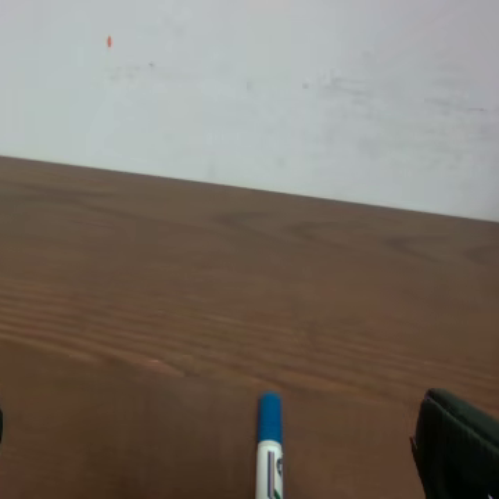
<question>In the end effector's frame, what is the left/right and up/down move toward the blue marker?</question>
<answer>Correction is 3.9 cm to the right and 14.5 cm down.</answer>
